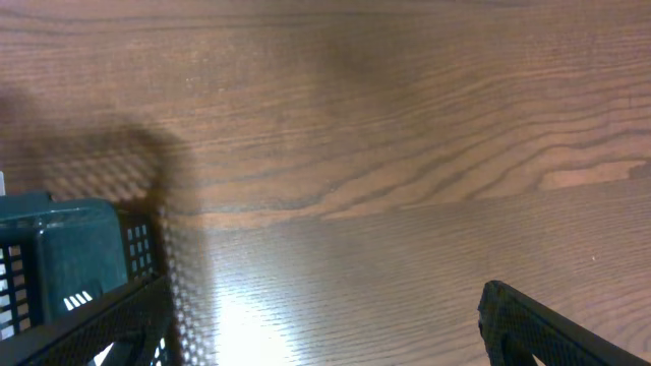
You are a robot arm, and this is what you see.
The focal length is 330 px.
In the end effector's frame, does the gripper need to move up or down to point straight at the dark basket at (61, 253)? Down.
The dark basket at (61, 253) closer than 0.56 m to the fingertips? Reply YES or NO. YES.
